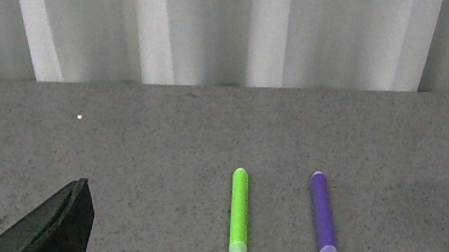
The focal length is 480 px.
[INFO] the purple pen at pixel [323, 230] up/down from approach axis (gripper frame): 0.252 metres down
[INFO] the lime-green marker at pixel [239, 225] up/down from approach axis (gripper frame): 0.247 metres down
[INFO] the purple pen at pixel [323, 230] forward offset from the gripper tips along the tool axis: 0.241 metres
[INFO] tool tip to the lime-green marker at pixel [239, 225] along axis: 0.243 metres
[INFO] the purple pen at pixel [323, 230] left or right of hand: right
